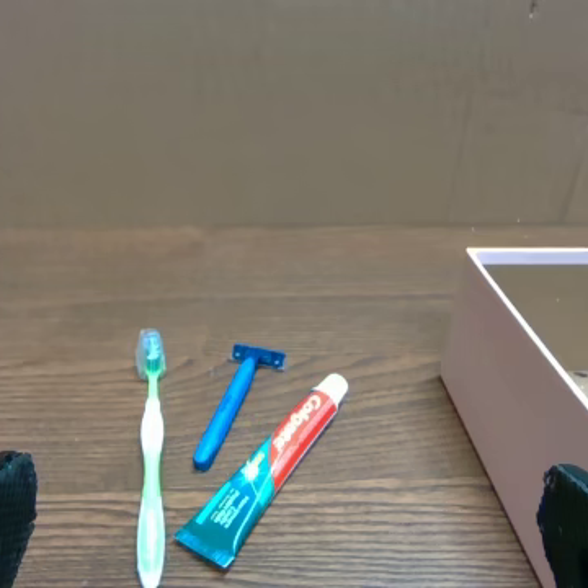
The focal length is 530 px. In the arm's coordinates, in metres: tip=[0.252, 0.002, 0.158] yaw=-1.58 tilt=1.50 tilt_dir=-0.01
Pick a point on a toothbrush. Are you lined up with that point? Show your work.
Toothbrush: at (151, 366)
Where the gripper would land, going straight down: below the picture
Gap right in the picture ≈ -0.089 m
Gap up in the picture ≈ 0.231 m
Picture right, in the arm's axes = (cos(yaw), sin(yaw)) = (cos(-1.58), sin(-1.58)) = (-0.009, -1.000)
Picture up, in the arm's axes = (-sin(yaw), cos(yaw)) = (1.000, -0.009)
Move = gap right × picture right + gap up × picture up = -0.089 × (-0.009, -1.000) + 0.231 × (1.000, -0.009) = (0.232, 0.087) m
Target = tip + move = (0.252, 0.002) + (0.232, 0.087) = (0.484, 0.089) m
Length of the move = √(0.232² + 0.087²) = 0.248 m
Lined up (within 0.02 m)? 0.248 ≥ 0.02, so no
